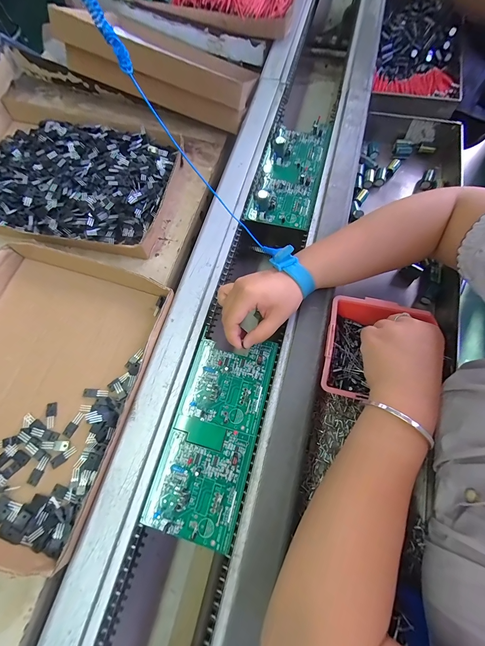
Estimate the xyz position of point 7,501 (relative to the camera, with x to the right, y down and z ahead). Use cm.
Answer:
(-24.3, 18.5, 28.0)

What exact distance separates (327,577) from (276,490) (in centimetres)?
8.1

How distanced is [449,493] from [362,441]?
0.320 feet

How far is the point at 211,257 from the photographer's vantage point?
36.7 centimetres

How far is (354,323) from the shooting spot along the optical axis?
1.181 ft

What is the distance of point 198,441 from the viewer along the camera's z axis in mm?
301

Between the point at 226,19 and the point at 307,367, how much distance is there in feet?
2.235

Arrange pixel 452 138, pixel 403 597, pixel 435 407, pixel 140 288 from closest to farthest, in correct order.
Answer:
pixel 435 407 → pixel 403 597 → pixel 140 288 → pixel 452 138

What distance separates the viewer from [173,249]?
16.07 inches

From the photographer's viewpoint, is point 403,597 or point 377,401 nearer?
point 377,401

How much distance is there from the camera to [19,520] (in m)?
0.274

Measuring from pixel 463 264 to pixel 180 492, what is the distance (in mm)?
381

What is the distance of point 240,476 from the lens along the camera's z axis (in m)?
0.287

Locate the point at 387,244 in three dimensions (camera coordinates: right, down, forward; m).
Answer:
(0.161, -0.087, 0.301)

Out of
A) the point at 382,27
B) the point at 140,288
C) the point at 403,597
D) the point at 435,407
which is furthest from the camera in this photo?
the point at 382,27

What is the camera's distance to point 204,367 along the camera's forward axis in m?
0.329

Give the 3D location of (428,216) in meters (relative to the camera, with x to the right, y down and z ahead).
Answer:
(0.208, -0.120, 0.303)

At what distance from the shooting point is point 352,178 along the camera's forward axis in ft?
1.354

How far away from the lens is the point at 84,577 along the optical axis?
254 millimetres

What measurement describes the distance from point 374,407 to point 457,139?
516mm

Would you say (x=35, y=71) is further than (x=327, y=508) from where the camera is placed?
Yes

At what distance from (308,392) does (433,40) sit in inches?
29.58

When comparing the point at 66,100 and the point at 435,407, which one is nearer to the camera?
the point at 435,407
